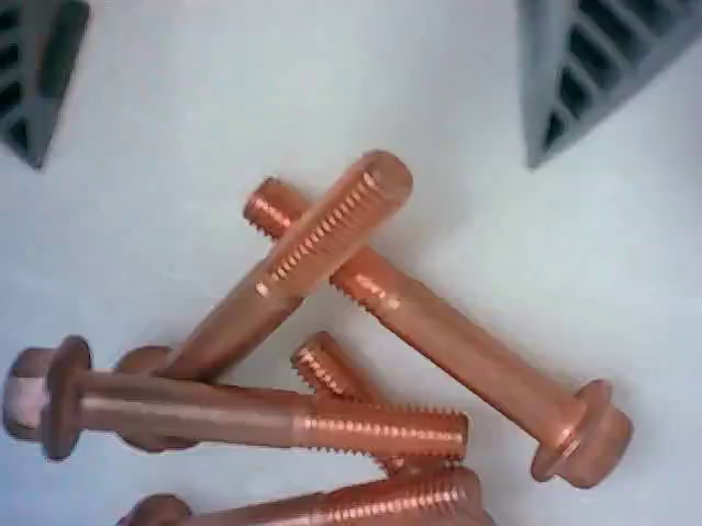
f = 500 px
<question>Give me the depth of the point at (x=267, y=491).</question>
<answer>About 14 centimeters</answer>
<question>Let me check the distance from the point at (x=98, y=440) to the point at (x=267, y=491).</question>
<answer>About 5 centimeters</answer>
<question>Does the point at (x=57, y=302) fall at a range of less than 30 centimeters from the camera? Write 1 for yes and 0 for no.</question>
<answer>1</answer>
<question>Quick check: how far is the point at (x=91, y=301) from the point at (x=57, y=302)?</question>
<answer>About 1 centimeter</answer>
